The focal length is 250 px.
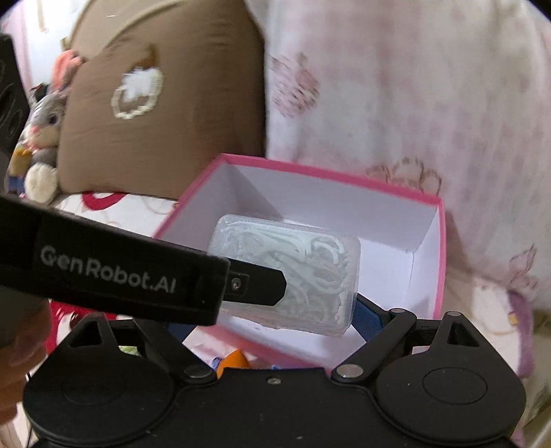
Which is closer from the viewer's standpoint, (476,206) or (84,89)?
(476,206)

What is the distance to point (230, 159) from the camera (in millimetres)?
340

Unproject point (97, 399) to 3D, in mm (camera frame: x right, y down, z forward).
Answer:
(-39, 36, 39)

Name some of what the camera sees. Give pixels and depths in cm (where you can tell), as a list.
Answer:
- grey plush rabbit (44, 121)
- brown cushion (165, 103): 31.9 cm

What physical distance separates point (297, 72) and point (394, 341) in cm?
27.9

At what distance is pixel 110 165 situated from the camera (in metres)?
0.43

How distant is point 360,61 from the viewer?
20.7cm

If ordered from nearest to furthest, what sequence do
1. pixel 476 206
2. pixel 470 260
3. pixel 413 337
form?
pixel 413 337 → pixel 476 206 → pixel 470 260

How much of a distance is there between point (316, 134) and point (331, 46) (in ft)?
0.36

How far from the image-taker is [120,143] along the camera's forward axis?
0.39m

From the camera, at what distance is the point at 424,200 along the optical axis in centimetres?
26.0

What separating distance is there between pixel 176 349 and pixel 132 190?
501mm

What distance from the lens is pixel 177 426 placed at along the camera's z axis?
38 mm

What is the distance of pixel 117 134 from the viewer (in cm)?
38.7

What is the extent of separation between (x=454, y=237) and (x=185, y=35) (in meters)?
0.46

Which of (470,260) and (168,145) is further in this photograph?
(168,145)

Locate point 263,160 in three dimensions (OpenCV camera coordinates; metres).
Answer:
(-0.012, -0.102, 0.321)

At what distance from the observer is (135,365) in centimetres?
5.5
